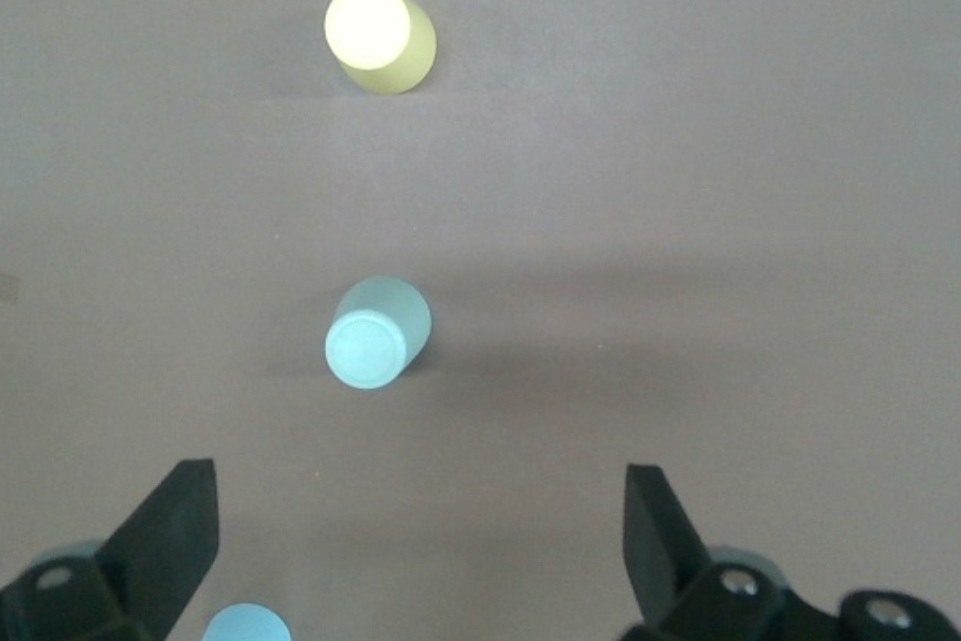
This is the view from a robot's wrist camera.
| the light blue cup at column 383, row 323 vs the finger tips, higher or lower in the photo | Higher. |
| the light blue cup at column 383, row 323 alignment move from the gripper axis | Left: 0.047 metres, down: 0.040 metres. |
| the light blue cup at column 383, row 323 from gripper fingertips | 0.310 metres. |
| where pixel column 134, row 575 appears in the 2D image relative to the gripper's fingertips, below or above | Below. |
